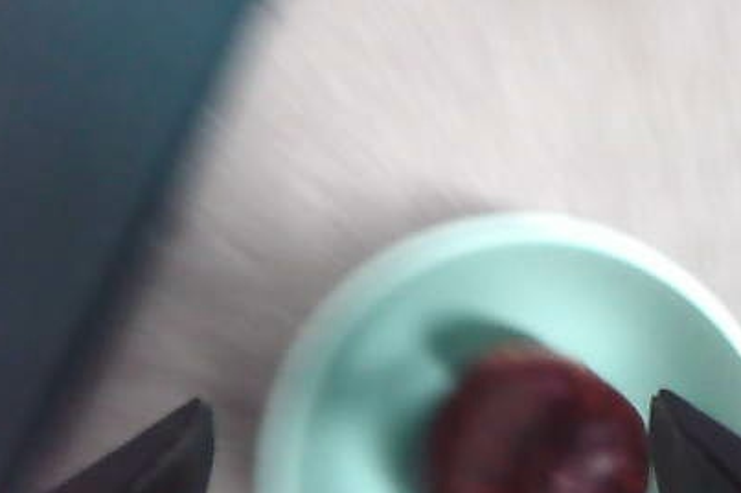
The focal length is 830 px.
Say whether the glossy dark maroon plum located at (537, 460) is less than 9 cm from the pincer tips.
yes
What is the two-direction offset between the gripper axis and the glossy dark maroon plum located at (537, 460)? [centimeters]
right: 2.2 / down: 4.4
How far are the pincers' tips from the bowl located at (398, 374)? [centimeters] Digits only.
11.6
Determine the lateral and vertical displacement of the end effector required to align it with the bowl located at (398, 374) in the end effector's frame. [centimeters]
left: 1.2 / down: 5.4
